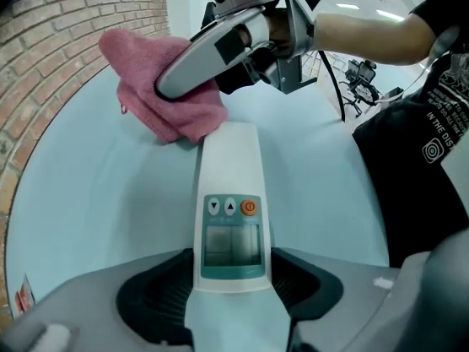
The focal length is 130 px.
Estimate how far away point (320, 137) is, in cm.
18.3
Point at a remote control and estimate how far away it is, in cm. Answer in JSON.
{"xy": [230, 193], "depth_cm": 10.6}
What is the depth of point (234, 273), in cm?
8.0
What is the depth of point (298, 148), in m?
0.16
